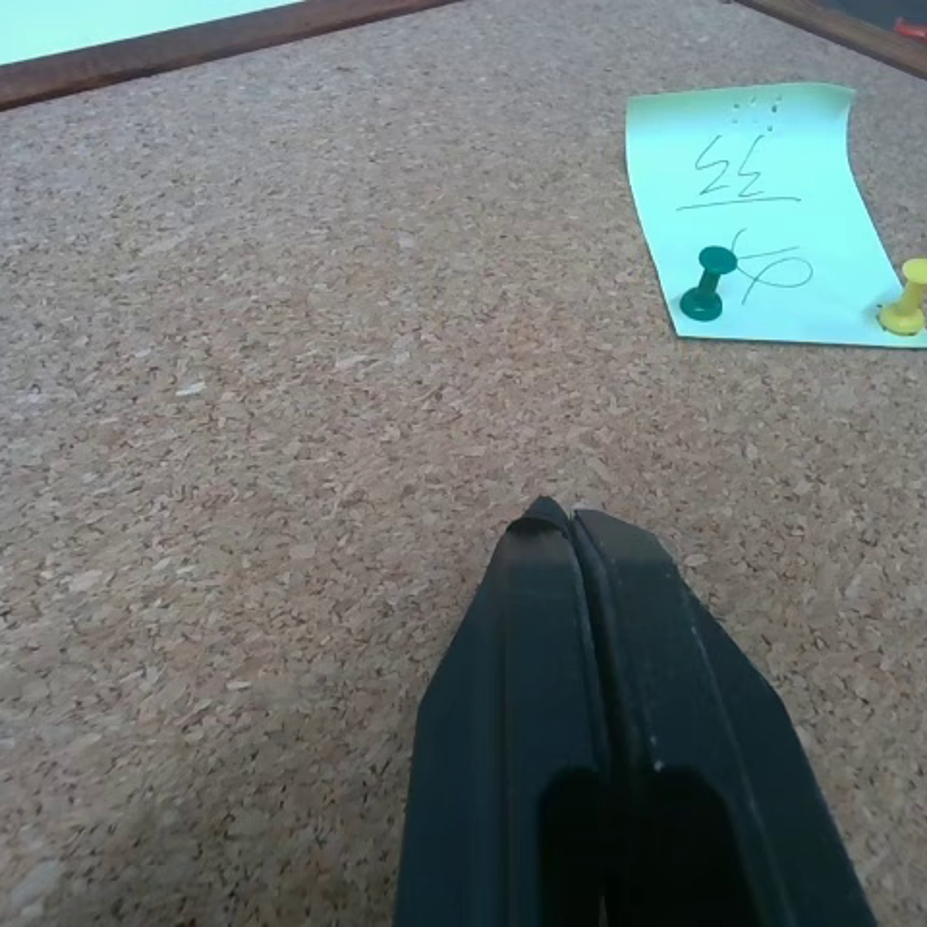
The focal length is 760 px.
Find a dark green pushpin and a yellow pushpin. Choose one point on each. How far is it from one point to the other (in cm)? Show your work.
Dark green pushpin: at (702, 304), depth ≈ 14.2 cm
Yellow pushpin: at (902, 317), depth ≈ 14.5 cm
Offset in the image plane ≈ 4.0 cm
Depth offset = 14.5 - 14.2 = 0.3 cm
Distance = √(offset in the image plane² + depth offset²) = √(4.0² + 0.3²) = 4.0 cm
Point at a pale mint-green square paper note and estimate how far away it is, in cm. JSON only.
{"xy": [740, 168], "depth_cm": 18.2}
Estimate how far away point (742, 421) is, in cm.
12.7
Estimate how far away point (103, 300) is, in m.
0.135
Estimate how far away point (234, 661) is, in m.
0.094
